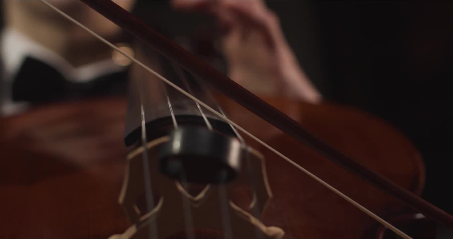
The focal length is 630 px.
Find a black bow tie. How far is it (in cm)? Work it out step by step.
Location: (59, 87)
Opposite edges: (13, 82), (125, 86)
Apparent size = √((125 - 13)² + (86 - 82)²) = 112 px
Actual size ≈ 10.7 cm
Distance = focal length × actual size / apparent size = 630 × 10.7 / 112 = 60.2 cm
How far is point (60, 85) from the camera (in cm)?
59.9
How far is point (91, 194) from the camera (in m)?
0.353
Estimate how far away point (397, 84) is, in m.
0.643
